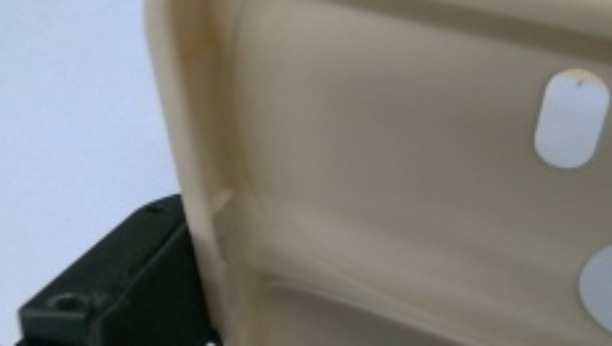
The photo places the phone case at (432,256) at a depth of 0.08 metres.
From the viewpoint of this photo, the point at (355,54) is 0.07 metres away.
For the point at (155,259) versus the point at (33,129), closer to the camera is the point at (155,259).
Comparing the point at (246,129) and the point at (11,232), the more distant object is the point at (11,232).
